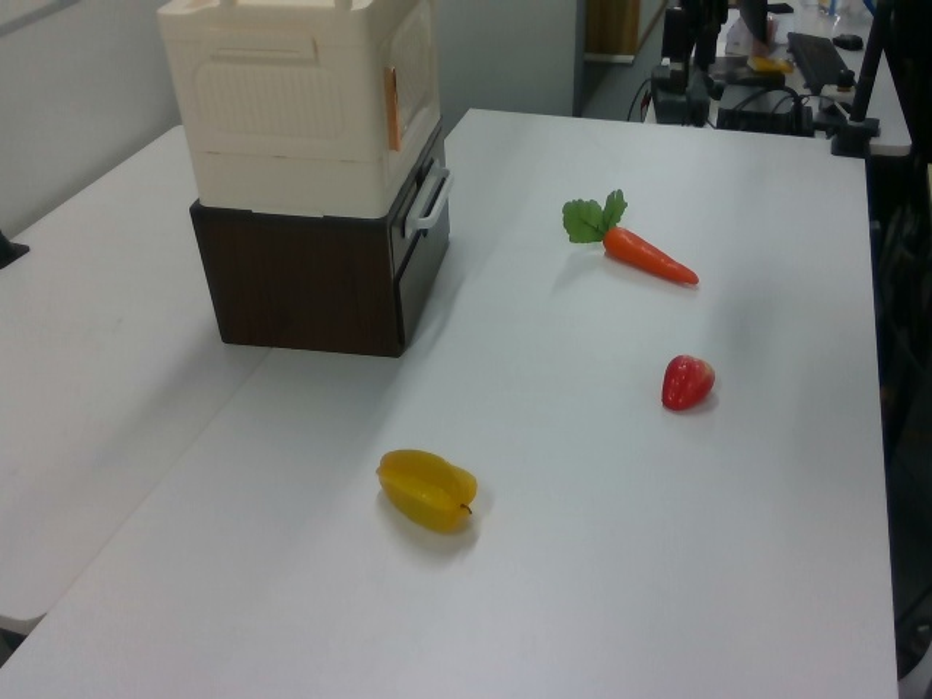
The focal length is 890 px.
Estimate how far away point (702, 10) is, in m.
1.100
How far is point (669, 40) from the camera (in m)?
1.093
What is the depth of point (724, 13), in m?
1.170
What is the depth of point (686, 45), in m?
1.106
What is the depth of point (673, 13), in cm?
107.3
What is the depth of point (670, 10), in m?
1.075
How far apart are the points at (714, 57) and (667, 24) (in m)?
0.140
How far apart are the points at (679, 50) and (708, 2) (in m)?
0.086
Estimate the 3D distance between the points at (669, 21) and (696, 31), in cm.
4.5
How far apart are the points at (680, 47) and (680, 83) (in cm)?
5.6
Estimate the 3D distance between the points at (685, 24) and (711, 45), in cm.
12.8
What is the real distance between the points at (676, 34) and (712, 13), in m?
0.087
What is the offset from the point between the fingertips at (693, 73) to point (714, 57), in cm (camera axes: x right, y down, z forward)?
3.2, -2.7, 1.7
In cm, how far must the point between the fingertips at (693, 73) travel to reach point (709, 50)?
4.6
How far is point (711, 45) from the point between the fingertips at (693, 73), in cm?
4.9
